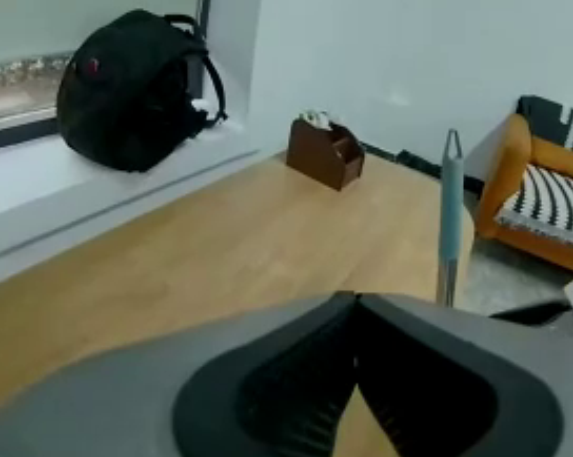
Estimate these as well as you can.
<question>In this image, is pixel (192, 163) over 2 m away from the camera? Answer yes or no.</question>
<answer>No.</answer>
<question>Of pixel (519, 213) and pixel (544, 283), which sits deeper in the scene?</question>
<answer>Pixel (544, 283).</answer>
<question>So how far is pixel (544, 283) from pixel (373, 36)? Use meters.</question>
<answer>1.40 m.</answer>
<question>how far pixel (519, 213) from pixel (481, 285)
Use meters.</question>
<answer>0.32 m.</answer>
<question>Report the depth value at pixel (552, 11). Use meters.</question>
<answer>0.93 m.</answer>
